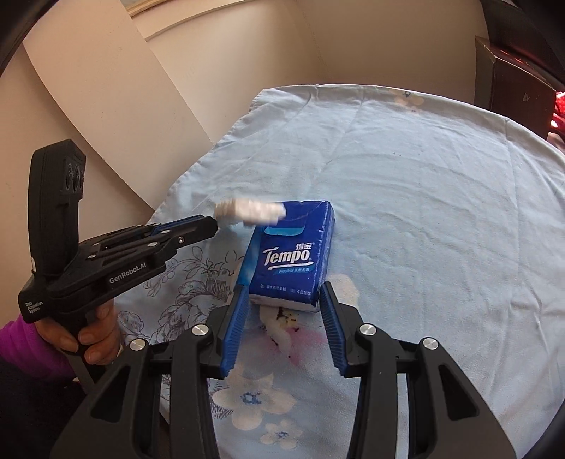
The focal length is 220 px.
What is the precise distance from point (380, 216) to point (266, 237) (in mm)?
89

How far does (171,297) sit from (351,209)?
181 millimetres

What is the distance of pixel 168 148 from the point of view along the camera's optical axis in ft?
1.703

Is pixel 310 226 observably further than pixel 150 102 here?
No

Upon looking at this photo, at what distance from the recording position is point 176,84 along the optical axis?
0.607m

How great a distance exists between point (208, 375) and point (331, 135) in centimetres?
25.0

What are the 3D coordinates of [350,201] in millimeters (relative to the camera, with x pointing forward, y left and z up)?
(174, -56, 26)

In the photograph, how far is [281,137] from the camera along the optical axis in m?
0.263

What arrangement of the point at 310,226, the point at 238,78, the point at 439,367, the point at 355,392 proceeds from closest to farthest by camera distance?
the point at 439,367, the point at 355,392, the point at 310,226, the point at 238,78

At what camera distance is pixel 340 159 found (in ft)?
0.672

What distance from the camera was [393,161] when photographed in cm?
18.1

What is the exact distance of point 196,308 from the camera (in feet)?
0.540

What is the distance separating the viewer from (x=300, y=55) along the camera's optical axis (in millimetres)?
942

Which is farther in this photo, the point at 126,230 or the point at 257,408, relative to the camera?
the point at 126,230

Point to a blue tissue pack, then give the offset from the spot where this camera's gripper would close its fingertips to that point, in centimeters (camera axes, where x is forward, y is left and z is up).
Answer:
(292, 254), offset (0.3, -0.5, 2.3)

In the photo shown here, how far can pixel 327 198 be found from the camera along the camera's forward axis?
0.184 meters

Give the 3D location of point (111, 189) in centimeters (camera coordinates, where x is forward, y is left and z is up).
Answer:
(51.7, 54.1, 13.6)

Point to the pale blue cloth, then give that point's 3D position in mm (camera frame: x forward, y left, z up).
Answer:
(441, 198), at (144, -131, 29)

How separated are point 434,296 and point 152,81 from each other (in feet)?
2.224
